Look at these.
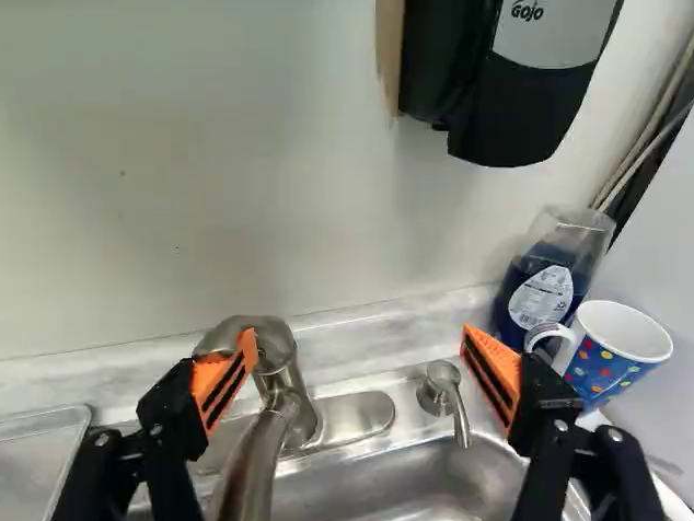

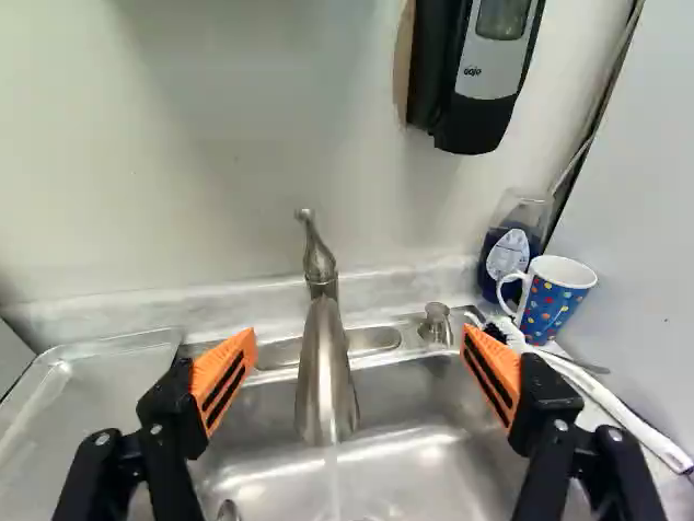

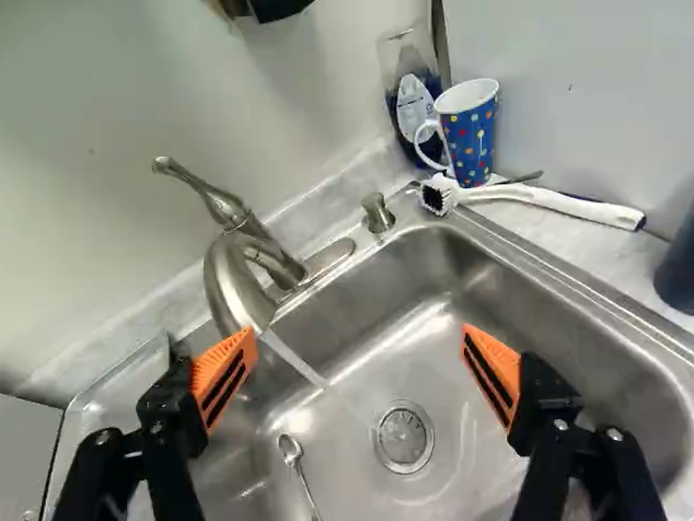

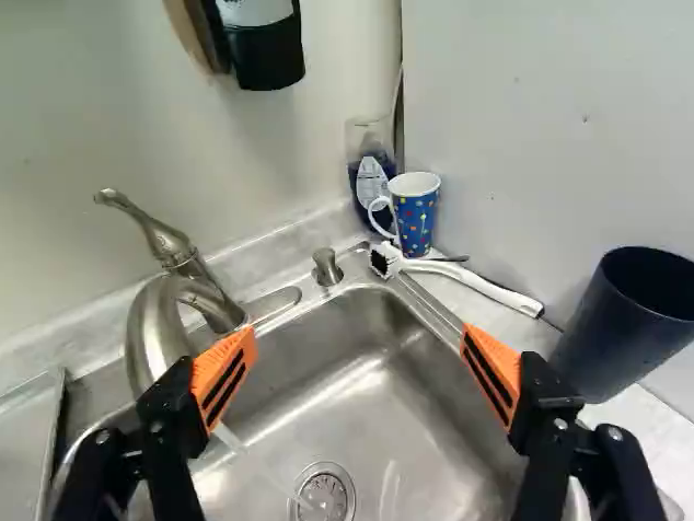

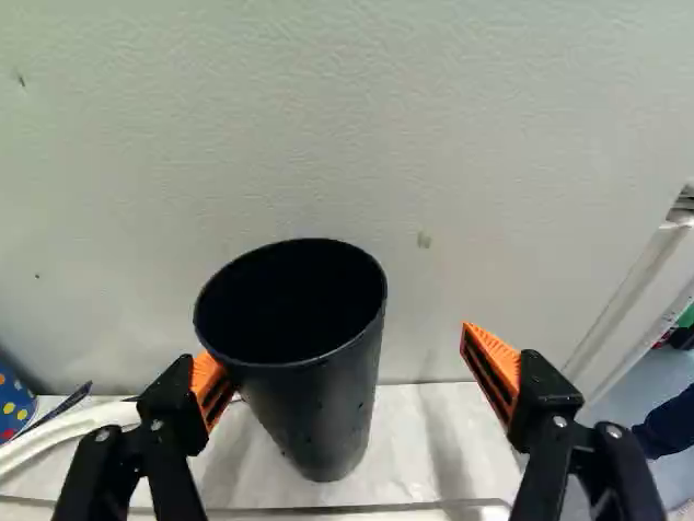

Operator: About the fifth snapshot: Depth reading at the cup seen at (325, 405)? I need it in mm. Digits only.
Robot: 114
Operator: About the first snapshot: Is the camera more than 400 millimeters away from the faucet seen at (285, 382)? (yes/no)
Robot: no
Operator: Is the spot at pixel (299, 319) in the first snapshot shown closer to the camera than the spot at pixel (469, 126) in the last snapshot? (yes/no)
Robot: no
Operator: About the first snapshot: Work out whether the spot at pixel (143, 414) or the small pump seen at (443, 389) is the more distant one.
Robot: small pump seen at (443, 389)
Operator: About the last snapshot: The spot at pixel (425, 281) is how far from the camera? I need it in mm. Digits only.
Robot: 188
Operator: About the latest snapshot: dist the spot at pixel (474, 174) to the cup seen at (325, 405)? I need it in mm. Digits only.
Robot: 143
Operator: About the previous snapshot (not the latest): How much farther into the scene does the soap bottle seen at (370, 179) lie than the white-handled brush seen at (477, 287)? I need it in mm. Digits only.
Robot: 63
